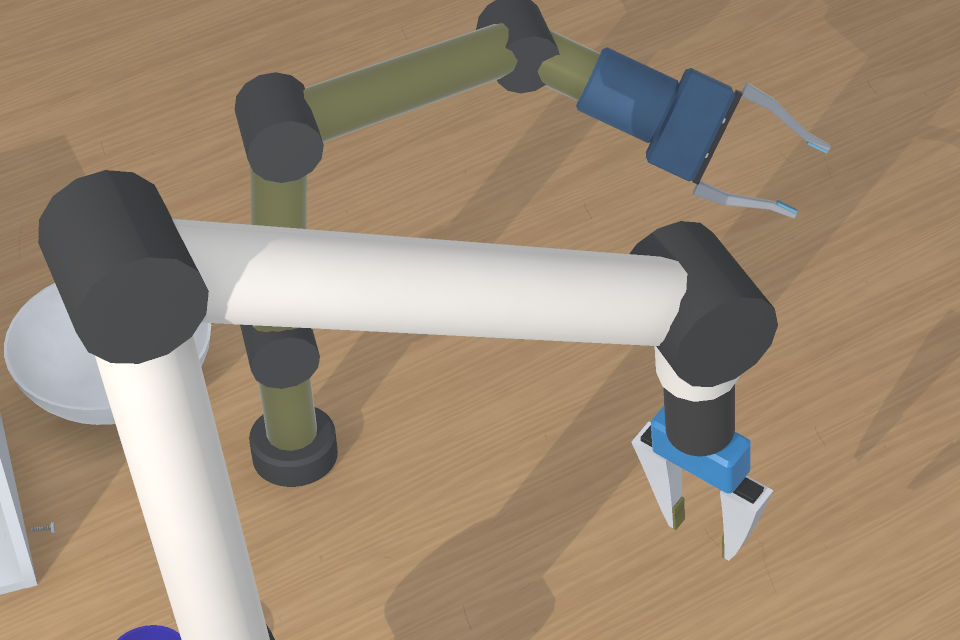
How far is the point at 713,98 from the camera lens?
1708mm

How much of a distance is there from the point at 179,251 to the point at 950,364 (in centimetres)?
102.4

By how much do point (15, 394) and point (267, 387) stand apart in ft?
1.01

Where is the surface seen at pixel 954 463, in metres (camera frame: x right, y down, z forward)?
(0.435, 0.132, 1.786)

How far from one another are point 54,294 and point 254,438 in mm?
275

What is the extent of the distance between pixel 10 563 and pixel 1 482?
13.1 centimetres

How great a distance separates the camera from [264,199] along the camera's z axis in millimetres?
1573

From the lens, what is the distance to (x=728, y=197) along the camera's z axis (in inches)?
68.38

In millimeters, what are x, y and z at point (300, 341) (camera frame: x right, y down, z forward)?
(-154, 18, 1669)

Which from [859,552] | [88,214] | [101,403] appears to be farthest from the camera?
[101,403]

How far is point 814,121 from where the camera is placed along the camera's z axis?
7.066 ft

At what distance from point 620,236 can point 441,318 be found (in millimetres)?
879

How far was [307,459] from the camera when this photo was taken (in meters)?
1.77

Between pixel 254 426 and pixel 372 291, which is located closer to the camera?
pixel 372 291

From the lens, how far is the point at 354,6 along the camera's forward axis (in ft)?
7.67

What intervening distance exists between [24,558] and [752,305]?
2.471ft

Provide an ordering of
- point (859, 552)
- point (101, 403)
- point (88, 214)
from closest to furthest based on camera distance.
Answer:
point (88, 214), point (859, 552), point (101, 403)

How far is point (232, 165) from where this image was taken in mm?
2126

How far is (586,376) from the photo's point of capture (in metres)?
1.88

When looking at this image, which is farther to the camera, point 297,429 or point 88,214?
point 297,429

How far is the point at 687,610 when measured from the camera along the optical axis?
5.489ft

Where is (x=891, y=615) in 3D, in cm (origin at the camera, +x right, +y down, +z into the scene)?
(35.2, 25.2, 166.4)
